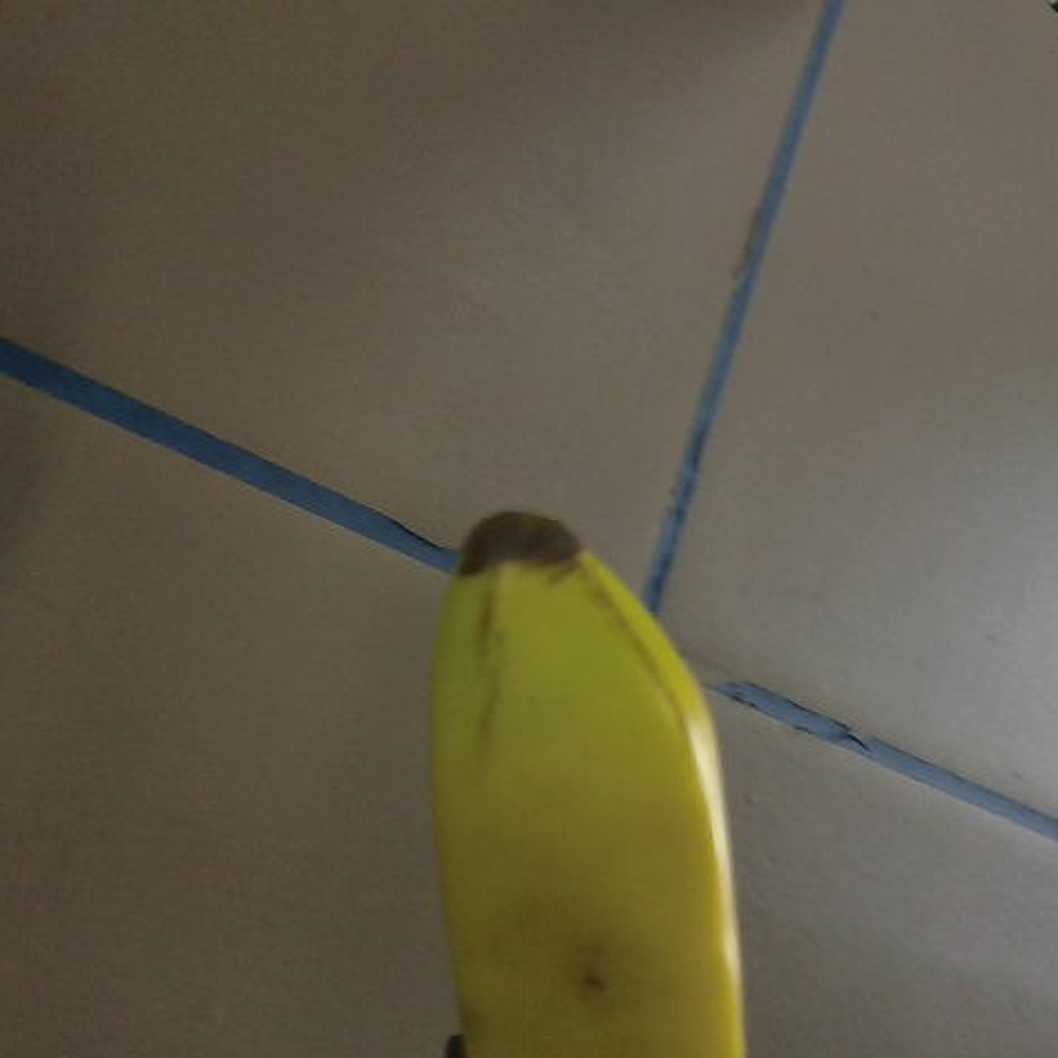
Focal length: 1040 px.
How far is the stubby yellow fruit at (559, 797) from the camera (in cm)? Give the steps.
Physical size ≈ 3.7 cm
Opposite edges: (435, 809), (720, 783)
Size in pixels = √((720 - 435)² + (809 - 783)²) = 286 px
Distance = focal length × physical size / size in pixels = 1040 × 3.7 / 286 = 13.5 cm
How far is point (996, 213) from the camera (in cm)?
52.0
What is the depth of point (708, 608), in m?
0.44
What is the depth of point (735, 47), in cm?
44.2
